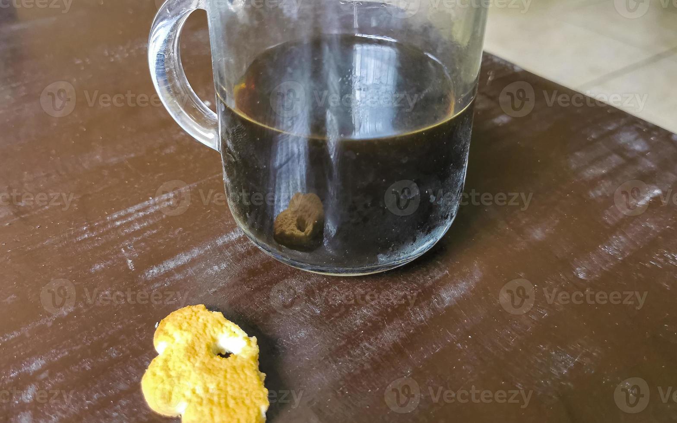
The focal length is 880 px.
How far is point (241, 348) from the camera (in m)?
0.278
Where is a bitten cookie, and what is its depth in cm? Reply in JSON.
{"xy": [204, 369], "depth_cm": 26.9}
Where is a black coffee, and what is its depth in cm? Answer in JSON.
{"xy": [346, 151], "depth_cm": 27.3}
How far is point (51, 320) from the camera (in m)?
0.290
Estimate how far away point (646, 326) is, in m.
0.294
